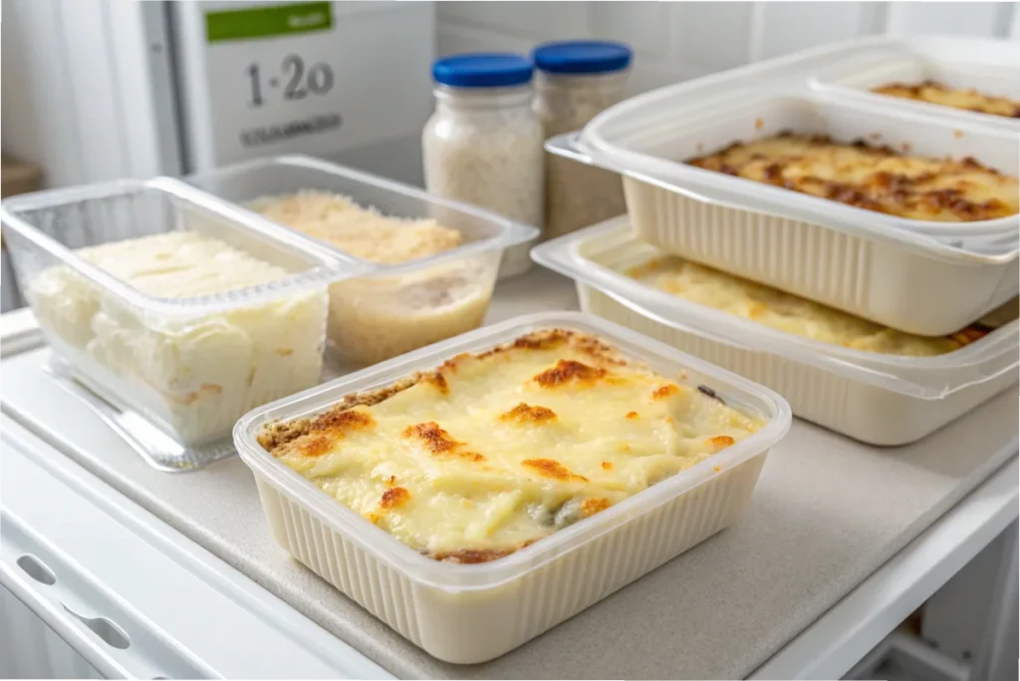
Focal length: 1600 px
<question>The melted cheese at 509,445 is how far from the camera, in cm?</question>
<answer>54.7 cm</answer>
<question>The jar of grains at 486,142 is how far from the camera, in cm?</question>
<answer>74.1 cm</answer>
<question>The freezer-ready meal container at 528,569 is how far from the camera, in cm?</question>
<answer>48.4 cm</answer>
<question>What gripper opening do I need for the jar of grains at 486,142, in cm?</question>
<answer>5.7 cm</answer>
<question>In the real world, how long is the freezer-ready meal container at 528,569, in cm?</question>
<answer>16.6 cm</answer>
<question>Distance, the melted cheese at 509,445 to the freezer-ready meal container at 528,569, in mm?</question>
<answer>71 mm</answer>
